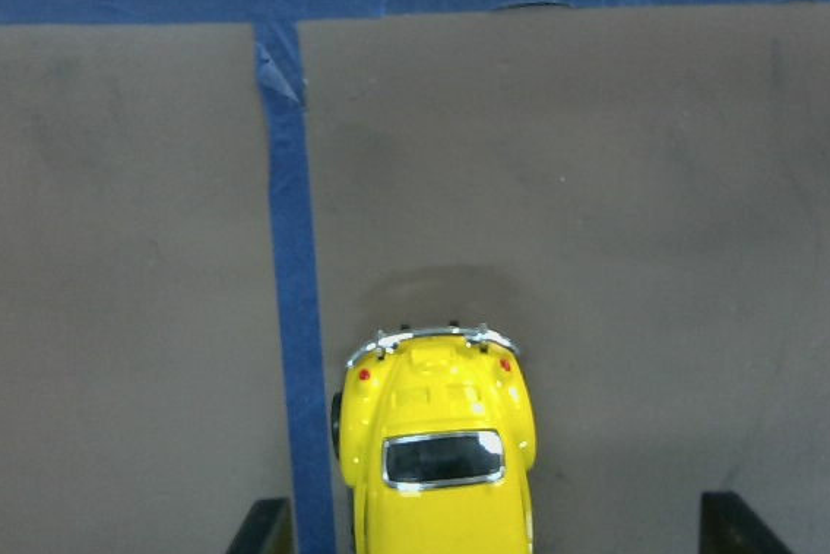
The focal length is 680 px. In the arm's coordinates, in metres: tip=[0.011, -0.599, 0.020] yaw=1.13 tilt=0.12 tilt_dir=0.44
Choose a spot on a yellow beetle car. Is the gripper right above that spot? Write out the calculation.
Yellow beetle car: pixel (433, 427)
Going straight down, the gripper lands at: (492, 515)
Offset right in the picture ~ -0.014 m
Offset up in the picture ~ 0.025 m
Picture right, in the arm's axes = (cos(yaw), sin(yaw)) = (cos(1.13), sin(1.13)) = (0.427, 0.904)
Picture up, in the arm's axes = (-sin(yaw), cos(yaw)) = (-0.904, 0.427)
Move = offset right * picture right + offset up * picture up = -0.014 * (0.427, 0.904) + 0.025 * (-0.904, 0.427) = (-0.029, -0.002) m
New position = tip + move = (0.011, -0.599) + (-0.029, -0.002) = (-0.018, -0.601) m
Distance to move = sqrt((-0.029)**2 + (-0.002)**2) = 0.029 m
Lined up (within 0.02 m)? 0.029 >= 0.02, so no
